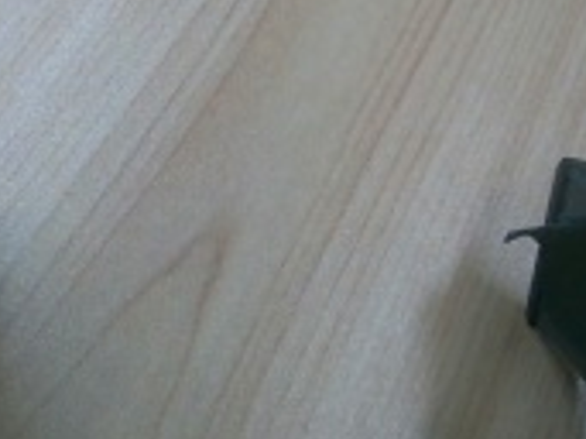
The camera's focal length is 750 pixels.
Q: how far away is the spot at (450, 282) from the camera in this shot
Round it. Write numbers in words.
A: eleven centimetres
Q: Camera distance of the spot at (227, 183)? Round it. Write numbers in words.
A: eleven centimetres
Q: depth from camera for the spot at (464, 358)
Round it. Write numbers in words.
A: eleven centimetres
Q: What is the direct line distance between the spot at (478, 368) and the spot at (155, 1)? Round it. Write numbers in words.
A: eight centimetres
